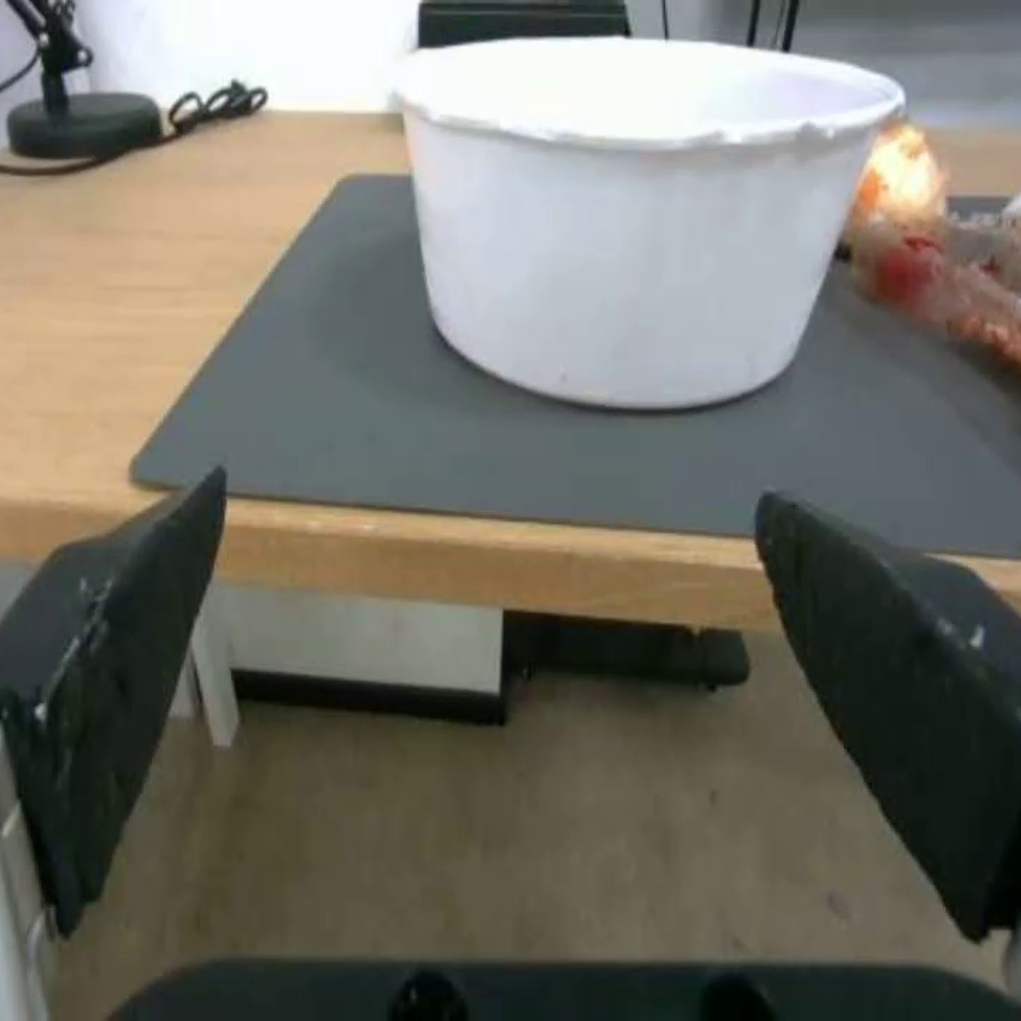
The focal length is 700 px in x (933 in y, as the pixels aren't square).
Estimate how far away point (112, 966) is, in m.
0.956
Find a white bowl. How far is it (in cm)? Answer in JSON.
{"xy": [635, 200], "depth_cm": 25.4}
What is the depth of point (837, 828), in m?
1.059
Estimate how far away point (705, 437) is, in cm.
29.5
